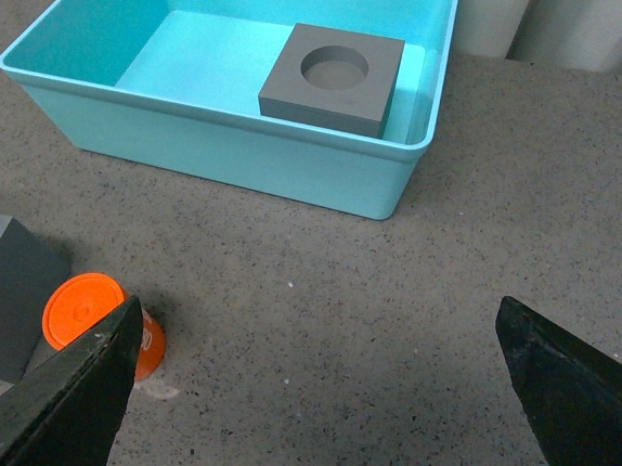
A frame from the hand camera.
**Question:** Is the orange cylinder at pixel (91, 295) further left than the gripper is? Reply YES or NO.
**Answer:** YES

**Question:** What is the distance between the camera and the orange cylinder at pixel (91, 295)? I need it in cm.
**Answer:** 24.0

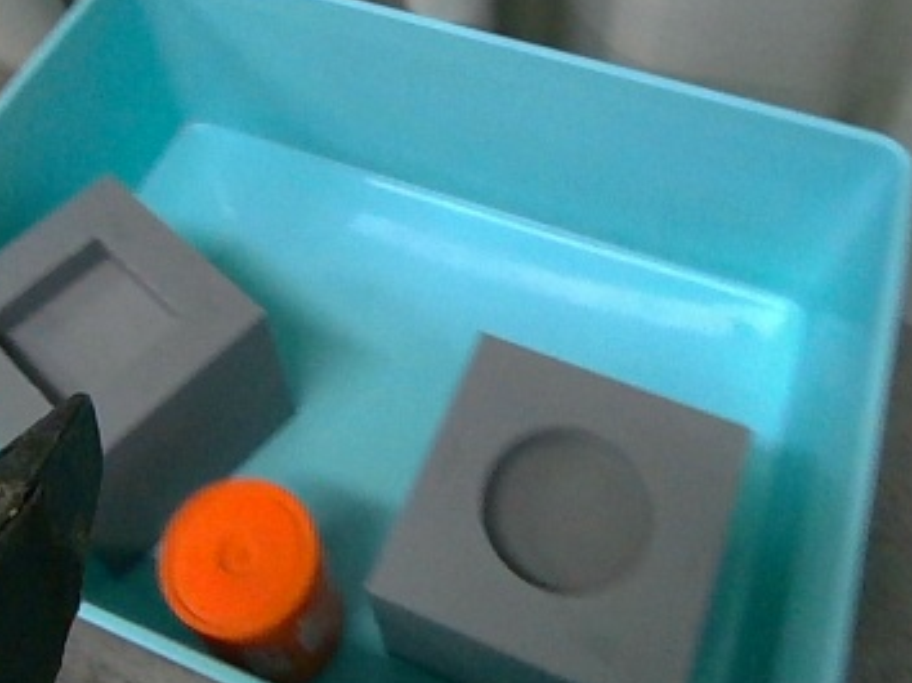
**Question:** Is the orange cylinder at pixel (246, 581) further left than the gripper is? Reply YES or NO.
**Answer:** YES

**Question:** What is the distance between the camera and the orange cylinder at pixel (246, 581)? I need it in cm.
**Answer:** 28.8

